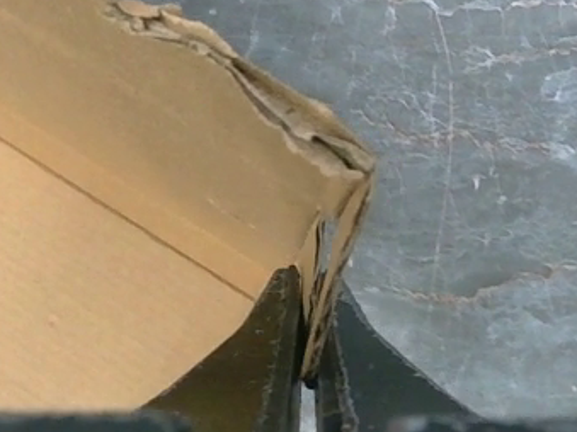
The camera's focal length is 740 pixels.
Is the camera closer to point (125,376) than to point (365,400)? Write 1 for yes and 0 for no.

0

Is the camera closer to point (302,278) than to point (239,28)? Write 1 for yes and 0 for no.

1

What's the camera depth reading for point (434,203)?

0.278 m

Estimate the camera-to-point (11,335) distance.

0.264 m

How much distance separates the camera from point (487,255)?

0.276 m

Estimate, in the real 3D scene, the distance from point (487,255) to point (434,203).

0.028 m

